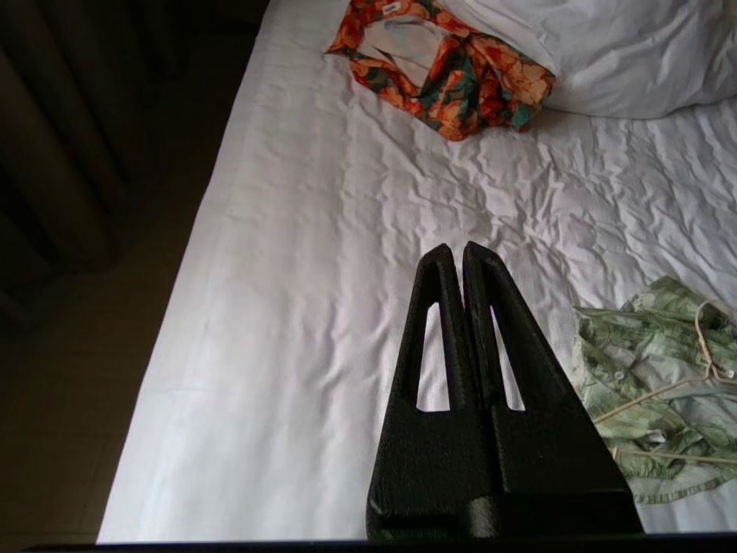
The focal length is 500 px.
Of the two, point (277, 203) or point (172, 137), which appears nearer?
point (277, 203)

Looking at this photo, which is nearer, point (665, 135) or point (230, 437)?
point (230, 437)

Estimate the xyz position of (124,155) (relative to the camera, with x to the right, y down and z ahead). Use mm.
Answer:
(-710, -354, 1518)

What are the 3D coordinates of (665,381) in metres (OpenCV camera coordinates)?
(0.397, 0.141, 0.626)

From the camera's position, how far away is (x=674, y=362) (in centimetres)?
63.1

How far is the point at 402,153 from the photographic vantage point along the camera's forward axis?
90.5cm

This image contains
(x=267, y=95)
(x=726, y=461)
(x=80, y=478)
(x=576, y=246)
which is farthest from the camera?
(x=80, y=478)

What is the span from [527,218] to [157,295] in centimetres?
101.1

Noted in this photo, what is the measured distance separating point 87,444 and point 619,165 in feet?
4.208

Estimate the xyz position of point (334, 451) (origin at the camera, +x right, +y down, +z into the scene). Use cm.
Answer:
(-4.1, 21.2, 60.4)

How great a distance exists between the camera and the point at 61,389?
1.224 metres

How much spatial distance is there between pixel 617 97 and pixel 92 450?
135.8 centimetres

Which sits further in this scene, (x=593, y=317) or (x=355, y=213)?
(x=355, y=213)

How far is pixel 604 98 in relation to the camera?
967 millimetres

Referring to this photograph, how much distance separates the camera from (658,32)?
0.904 metres

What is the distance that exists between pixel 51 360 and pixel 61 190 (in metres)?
0.413

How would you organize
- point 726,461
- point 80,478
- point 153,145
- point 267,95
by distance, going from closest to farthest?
point 726,461 → point 267,95 → point 80,478 → point 153,145

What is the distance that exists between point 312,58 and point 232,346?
65.0 centimetres

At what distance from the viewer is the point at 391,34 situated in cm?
99.4

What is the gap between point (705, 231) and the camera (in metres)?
0.836

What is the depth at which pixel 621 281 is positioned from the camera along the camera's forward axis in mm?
770

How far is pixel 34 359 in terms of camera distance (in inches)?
49.93

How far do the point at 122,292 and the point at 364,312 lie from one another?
933 millimetres
